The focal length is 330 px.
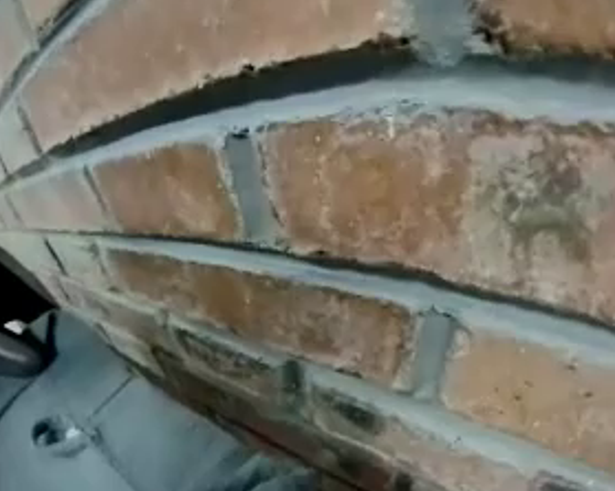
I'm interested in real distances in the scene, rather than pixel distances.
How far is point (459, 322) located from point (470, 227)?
31 mm

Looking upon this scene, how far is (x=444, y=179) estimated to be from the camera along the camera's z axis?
86mm

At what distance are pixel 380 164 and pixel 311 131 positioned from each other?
21 millimetres

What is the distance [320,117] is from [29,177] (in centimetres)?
26.5

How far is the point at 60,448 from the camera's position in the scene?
11.5 cm

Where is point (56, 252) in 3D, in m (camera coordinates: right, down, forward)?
(-0.253, -0.008, 0.288)

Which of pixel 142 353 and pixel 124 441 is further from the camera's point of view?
pixel 142 353

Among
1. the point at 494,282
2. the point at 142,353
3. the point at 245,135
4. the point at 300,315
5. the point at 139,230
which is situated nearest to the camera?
the point at 494,282

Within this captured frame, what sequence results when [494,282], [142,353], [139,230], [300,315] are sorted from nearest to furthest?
[494,282], [300,315], [139,230], [142,353]

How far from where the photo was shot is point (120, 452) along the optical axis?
0.112 meters

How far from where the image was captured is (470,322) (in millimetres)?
98

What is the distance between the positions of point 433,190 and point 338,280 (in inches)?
1.83

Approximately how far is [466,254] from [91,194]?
7.94 inches

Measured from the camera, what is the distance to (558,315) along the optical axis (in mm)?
81

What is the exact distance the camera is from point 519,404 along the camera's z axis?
0.098m

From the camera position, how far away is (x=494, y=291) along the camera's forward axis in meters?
0.090

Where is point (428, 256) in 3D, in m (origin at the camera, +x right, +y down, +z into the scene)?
(0.035, 0.002, 0.097)

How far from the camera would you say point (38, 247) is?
0.323m

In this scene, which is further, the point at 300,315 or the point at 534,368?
the point at 300,315

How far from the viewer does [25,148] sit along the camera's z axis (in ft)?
0.670

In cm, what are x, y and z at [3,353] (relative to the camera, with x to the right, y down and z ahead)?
(-18.7, 5.4, 14.6)

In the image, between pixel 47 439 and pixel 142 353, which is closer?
pixel 47 439

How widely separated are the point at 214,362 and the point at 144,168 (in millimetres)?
135
